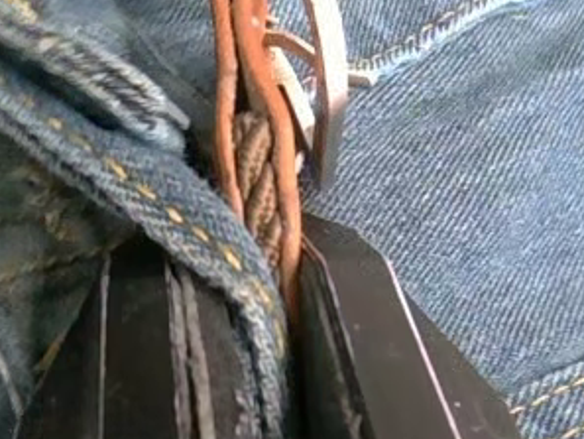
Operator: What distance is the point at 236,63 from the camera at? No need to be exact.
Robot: 0.09 metres, roughly.
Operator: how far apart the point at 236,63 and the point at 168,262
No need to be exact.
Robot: Approximately 0.03 metres.
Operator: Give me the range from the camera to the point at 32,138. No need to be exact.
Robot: Estimated at 0.08 metres.
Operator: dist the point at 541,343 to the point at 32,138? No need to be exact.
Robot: Roughly 0.07 metres.
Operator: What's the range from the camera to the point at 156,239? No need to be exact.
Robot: It's roughly 0.07 metres from the lens.
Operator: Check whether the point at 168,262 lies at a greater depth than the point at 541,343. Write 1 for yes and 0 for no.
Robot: 0
